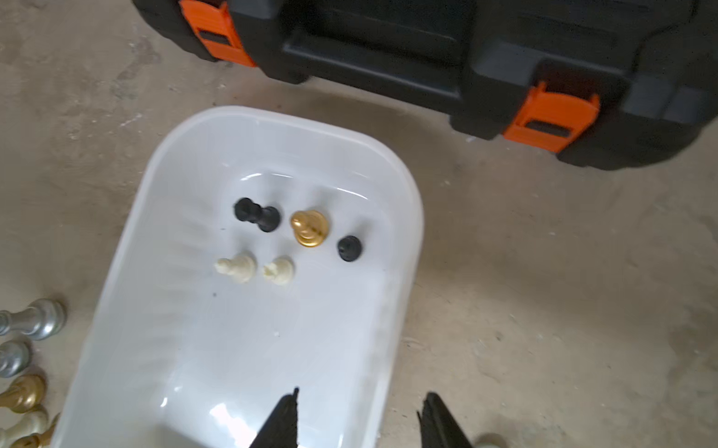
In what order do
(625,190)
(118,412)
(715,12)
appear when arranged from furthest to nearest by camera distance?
(625,190) → (118,412) → (715,12)

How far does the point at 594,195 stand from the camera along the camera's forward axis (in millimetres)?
218

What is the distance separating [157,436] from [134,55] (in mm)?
294

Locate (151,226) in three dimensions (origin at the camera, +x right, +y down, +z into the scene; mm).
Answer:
(-126, 2, 186)

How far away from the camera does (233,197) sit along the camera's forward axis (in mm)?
241

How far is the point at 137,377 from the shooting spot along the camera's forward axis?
198 millimetres

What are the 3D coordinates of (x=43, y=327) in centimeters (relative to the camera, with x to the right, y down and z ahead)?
(-23.8, 7.3, 22.9)

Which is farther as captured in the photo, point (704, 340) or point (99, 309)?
point (704, 340)

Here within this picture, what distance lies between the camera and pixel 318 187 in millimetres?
234

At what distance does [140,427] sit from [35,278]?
0.152 m

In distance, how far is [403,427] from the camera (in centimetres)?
20.3

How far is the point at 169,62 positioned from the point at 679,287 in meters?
0.419

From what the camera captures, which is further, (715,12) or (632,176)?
(632,176)

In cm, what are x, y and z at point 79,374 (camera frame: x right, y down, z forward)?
(-15.2, 7.7, 16.5)

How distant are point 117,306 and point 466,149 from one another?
0.807ft

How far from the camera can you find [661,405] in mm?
191

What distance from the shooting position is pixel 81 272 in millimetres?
247

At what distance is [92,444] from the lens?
17.5 cm

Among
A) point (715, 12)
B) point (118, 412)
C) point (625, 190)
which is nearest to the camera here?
point (715, 12)

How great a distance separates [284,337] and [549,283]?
0.187 metres

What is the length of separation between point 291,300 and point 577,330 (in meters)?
0.195

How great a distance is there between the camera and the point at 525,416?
197 millimetres
